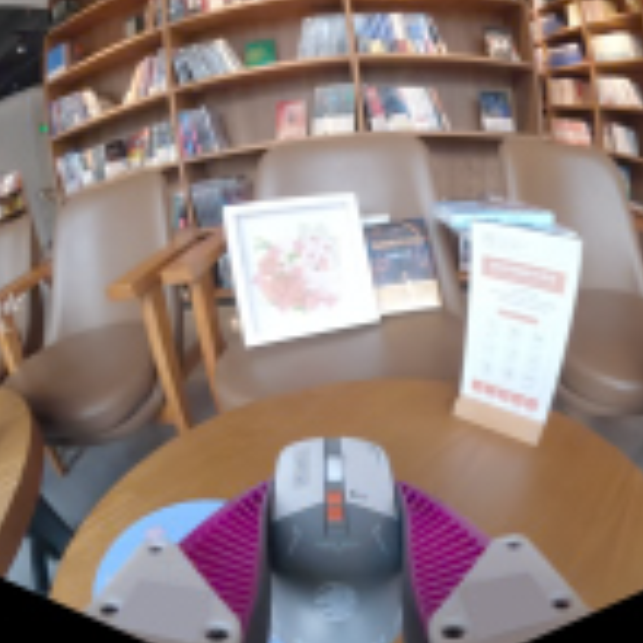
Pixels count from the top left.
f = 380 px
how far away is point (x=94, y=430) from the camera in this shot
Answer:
Around 644 millimeters.
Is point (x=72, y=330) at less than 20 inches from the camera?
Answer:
No.
